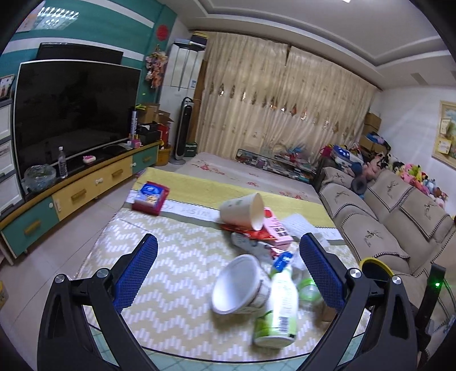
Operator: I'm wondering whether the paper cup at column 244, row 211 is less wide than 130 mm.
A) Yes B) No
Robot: A
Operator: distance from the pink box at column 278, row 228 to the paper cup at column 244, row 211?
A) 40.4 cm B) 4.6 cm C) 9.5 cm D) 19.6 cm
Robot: C
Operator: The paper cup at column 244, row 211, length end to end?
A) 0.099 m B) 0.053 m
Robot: A
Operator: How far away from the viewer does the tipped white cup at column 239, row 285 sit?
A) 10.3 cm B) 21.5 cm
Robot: B
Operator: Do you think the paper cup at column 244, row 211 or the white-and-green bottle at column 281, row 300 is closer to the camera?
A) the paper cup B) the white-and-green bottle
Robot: B
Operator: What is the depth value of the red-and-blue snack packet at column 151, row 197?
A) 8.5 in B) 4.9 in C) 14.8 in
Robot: C
